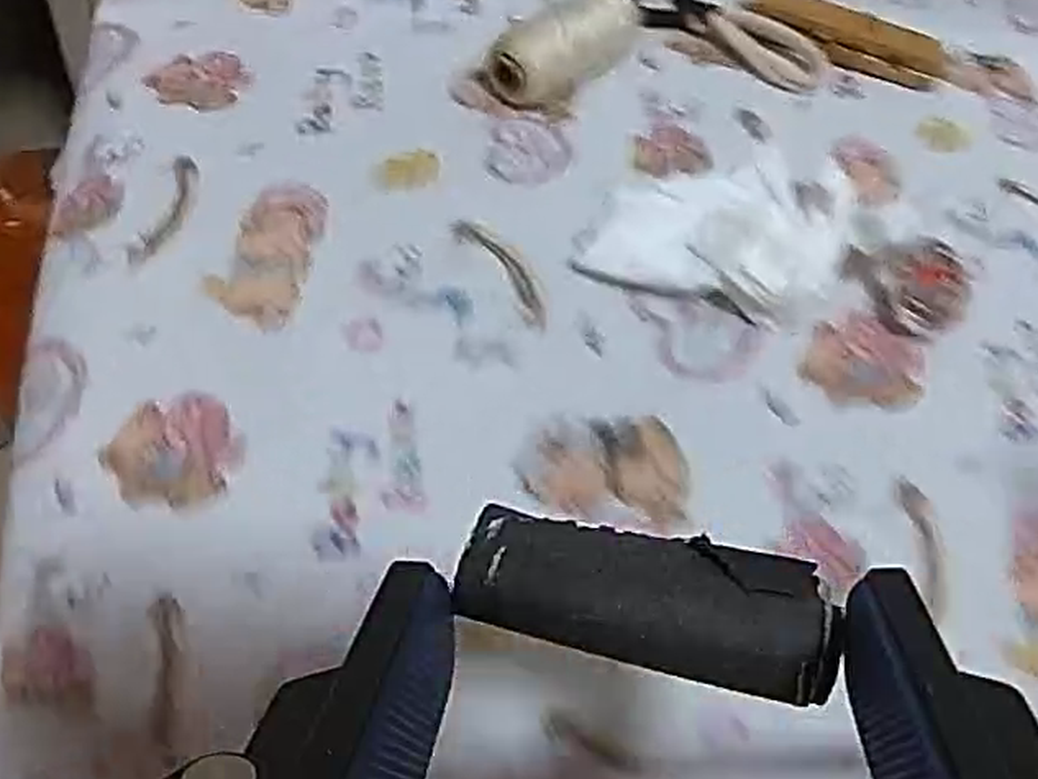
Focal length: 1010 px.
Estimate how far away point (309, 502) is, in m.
0.206
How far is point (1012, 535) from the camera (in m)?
0.224
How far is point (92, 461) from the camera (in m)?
0.202
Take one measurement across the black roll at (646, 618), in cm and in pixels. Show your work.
Actual size ≈ 1.7 cm
Endpoints: (635, 664), (667, 538)
Size in the image = sqrt((667 - 635)^2 + (664 - 538)^2) = 130 px
